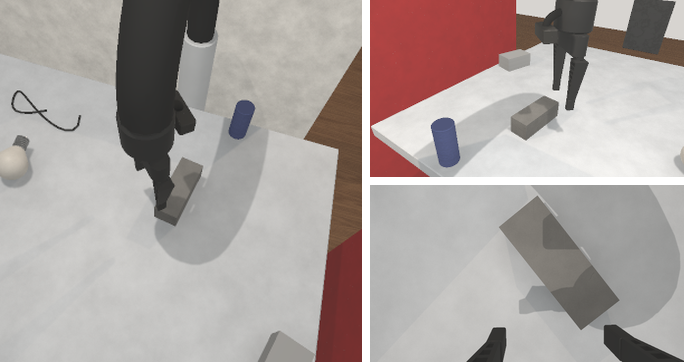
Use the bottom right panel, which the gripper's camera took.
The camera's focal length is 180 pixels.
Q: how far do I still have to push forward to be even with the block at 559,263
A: It's 2.9 centimetres.
